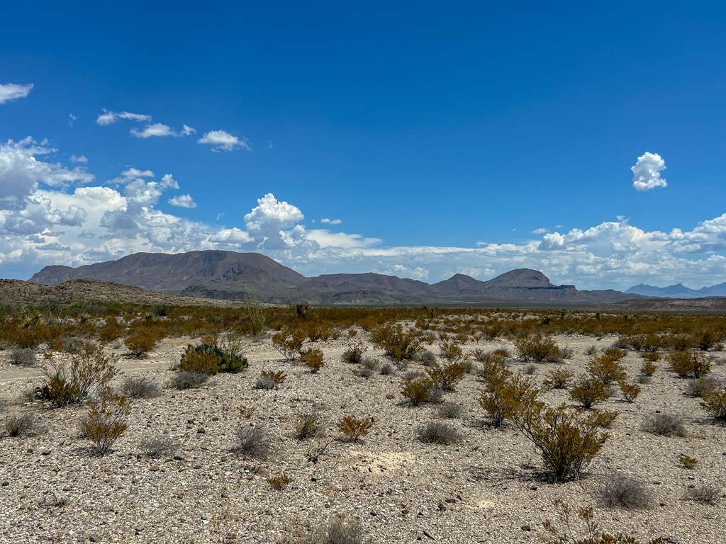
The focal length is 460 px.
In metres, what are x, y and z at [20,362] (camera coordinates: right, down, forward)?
(-11.72, 3.09, 15.57)

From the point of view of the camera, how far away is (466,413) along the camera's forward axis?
1139 cm

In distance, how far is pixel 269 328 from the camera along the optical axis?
2889 cm

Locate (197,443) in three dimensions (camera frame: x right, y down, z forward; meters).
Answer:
(-3.00, 3.12, 8.25)

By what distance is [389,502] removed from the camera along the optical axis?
6375 mm

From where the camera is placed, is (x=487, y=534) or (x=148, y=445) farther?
(x=148, y=445)

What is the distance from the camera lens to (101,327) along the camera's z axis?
2653 centimetres

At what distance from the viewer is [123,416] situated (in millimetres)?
9469

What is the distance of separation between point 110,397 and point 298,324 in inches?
777

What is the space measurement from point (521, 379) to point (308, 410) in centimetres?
870

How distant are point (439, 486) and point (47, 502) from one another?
540cm

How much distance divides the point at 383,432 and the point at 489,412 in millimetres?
2779

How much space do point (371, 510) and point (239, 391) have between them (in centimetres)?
713

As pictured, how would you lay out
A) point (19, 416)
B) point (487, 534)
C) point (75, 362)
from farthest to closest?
1. point (75, 362)
2. point (19, 416)
3. point (487, 534)

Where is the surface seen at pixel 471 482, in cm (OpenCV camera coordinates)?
(172, 335, 723)

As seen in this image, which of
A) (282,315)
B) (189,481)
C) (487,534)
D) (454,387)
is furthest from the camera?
(282,315)

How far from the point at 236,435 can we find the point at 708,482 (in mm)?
8097

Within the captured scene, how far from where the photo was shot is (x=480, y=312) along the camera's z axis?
56.4 metres

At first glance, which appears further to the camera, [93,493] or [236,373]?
[236,373]

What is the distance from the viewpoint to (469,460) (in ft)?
27.1

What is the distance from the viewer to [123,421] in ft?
29.0

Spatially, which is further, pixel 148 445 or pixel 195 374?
pixel 195 374

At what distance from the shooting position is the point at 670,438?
982 centimetres
